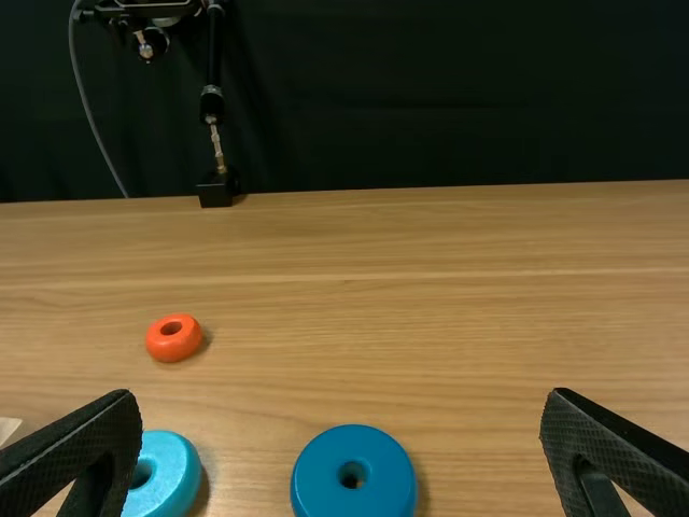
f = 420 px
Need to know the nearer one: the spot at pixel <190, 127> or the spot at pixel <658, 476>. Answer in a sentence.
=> Depth-wise, of the spot at pixel <190, 127> and the spot at pixel <658, 476>, the nearer is the spot at pixel <658, 476>.
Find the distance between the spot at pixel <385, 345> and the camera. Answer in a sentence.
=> The range from the camera to the spot at pixel <385, 345> is 33.3 centimeters.
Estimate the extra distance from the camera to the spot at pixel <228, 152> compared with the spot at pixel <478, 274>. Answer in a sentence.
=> Seen from the camera, the spot at pixel <228, 152> lies further off than the spot at pixel <478, 274> by about 31.0 centimeters.
